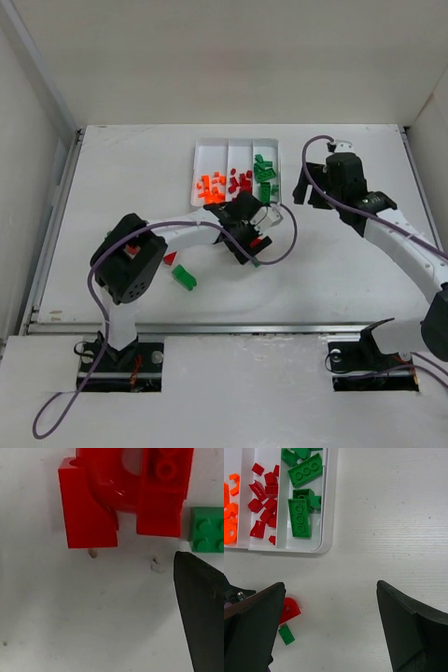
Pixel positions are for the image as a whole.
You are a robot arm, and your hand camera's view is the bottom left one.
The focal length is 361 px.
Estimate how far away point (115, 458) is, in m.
0.126
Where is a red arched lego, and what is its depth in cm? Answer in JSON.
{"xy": [130, 473], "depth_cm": 13.4}
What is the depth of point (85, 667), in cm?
18.2
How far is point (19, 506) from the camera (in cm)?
14.8
